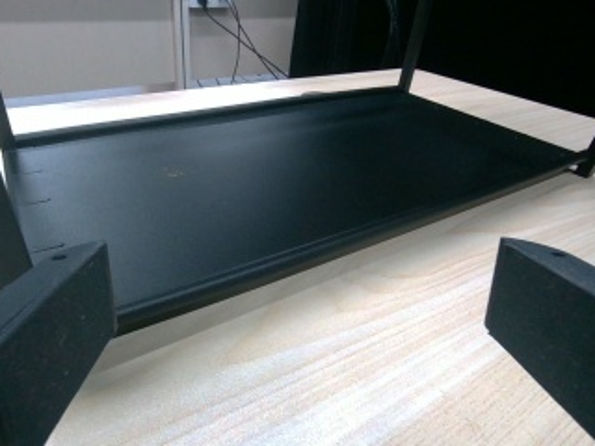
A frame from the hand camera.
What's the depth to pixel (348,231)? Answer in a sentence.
From the lens, pixel (348,231) is about 217 millimetres away.

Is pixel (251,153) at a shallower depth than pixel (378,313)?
No.

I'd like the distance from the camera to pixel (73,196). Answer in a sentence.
Pixel (73,196) sits 220 millimetres from the camera.

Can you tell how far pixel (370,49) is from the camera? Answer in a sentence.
The camera sees pixel (370,49) at a depth of 1417 millimetres.

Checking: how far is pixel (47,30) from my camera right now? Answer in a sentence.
The depth of pixel (47,30) is 1159 millimetres.

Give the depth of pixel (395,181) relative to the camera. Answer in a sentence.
Pixel (395,181) is at a depth of 280 millimetres.

